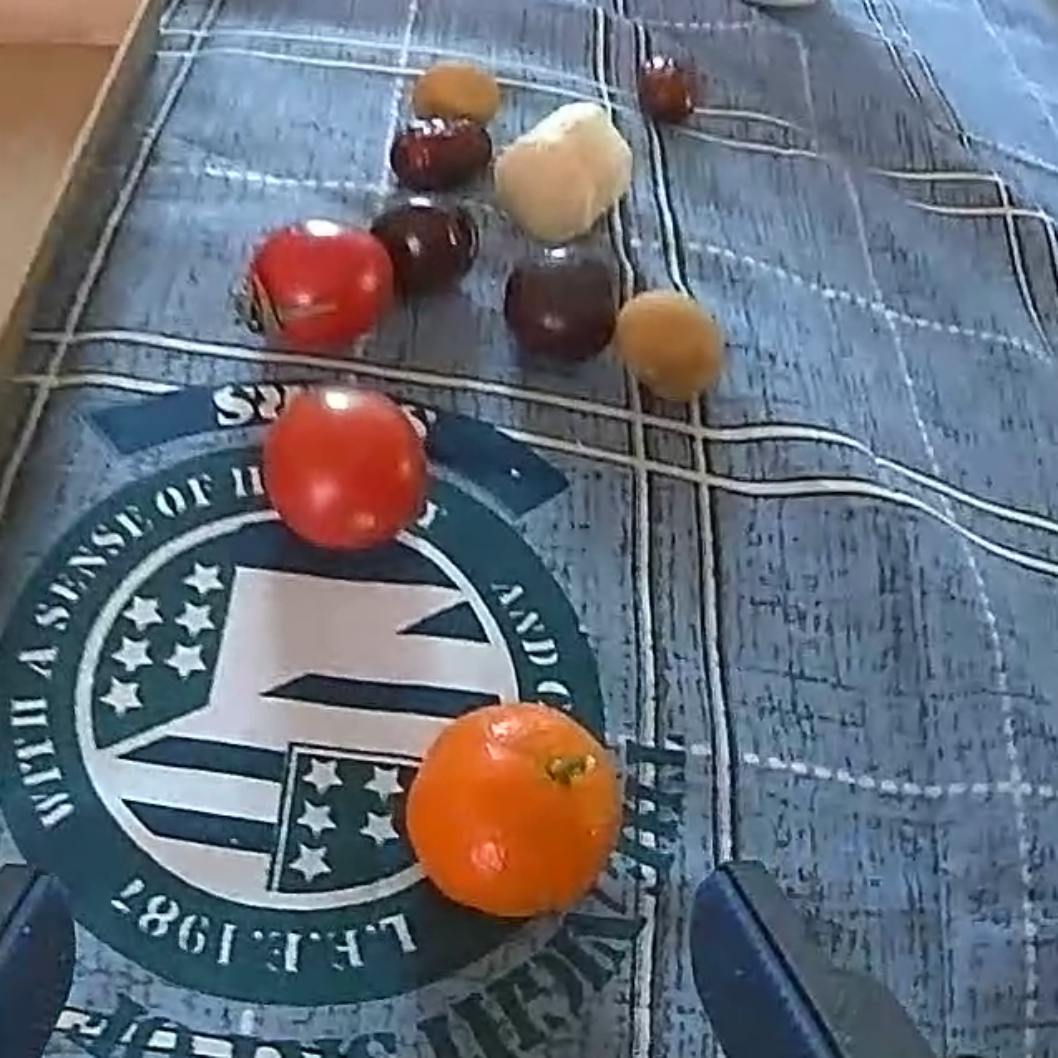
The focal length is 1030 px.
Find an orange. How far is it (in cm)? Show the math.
Location: (515, 808)
Endpoints: (470, 909), (560, 710)
Apparent span = sqrt((560 - 470)^2 + (909 - 710)^2) = 218 px
Real span: about 3.6 cm
Distance from the camera = focal length * real span / apparent span = 1030 * 3.6 / 218 = 17.0 cm
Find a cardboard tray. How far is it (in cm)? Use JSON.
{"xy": [34, 251], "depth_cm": 20.1}
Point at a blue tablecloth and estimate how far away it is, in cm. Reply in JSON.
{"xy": [1013, 550], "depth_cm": 23.2}
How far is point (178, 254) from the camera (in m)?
0.254
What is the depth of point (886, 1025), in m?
0.079
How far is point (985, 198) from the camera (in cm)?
30.3
